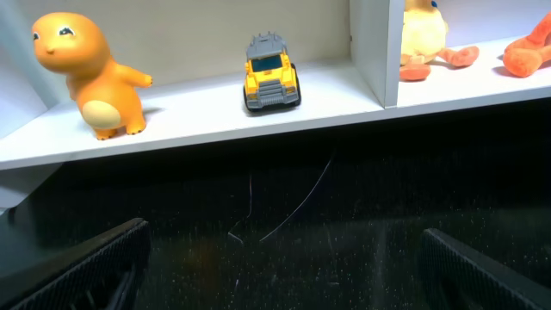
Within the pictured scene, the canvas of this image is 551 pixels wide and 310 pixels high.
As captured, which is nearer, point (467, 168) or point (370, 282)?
point (370, 282)

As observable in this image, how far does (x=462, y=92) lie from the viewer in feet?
0.91

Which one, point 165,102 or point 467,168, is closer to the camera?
point 467,168

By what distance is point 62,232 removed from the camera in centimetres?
35.4

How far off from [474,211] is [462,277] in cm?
24.8

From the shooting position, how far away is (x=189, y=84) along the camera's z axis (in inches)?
17.92

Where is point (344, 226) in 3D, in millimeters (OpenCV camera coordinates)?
(77, 72, 283)

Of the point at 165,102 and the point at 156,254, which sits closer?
the point at 156,254

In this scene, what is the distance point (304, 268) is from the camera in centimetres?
25.3

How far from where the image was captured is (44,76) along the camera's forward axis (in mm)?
476

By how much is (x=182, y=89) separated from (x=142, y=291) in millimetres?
296

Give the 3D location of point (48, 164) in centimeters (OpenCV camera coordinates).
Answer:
(-36.6, 1.5, 45.8)

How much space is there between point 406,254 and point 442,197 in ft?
0.29

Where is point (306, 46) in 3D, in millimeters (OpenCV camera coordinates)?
(58, -169, 432)

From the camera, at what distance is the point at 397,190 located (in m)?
0.31

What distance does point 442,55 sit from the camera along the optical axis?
0.34 meters

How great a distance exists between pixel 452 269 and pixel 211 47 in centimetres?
44.0

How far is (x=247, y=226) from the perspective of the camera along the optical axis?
0.31 m

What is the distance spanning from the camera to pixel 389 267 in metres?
0.24

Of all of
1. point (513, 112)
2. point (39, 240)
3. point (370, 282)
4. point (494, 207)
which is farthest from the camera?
point (513, 112)

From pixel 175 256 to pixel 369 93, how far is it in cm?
27.6

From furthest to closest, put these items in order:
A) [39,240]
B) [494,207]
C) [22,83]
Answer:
[22,83] > [39,240] > [494,207]

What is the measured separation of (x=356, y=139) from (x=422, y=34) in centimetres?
15.4
